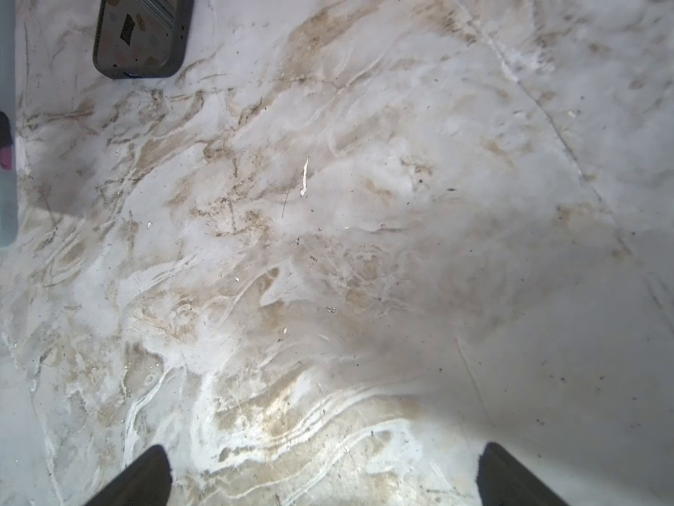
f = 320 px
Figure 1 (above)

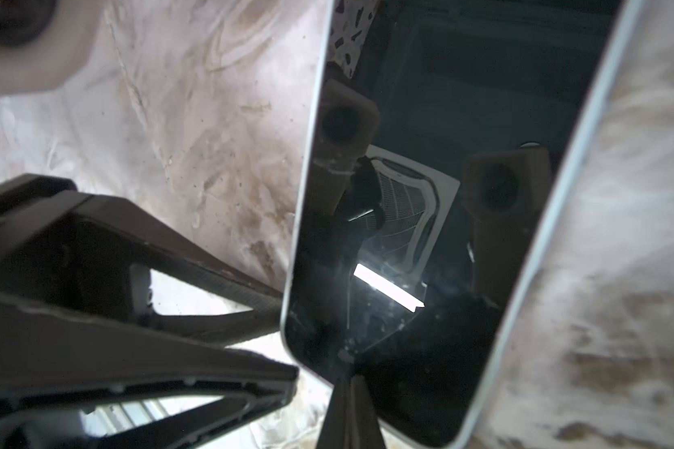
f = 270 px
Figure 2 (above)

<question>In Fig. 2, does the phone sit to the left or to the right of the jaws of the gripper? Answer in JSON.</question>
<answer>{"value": "right"}</answer>
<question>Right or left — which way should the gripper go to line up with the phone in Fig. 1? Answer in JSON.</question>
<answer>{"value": "left"}</answer>
